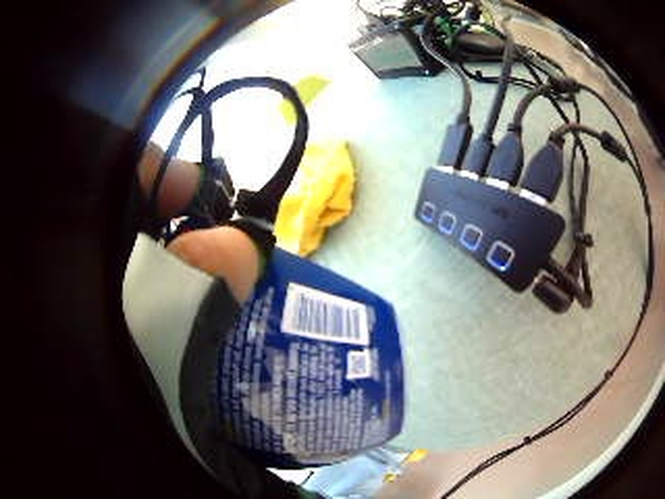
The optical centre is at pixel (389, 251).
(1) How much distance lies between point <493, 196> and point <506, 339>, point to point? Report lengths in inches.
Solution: roughly 4 inches
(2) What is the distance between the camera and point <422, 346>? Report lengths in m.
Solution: Close to 0.12 metres.
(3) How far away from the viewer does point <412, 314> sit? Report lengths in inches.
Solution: 5 inches or so.
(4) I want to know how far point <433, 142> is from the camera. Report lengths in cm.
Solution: Maybe 13 centimetres.
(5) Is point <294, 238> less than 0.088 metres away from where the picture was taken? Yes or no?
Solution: No
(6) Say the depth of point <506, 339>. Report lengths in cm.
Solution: Maybe 8 centimetres.
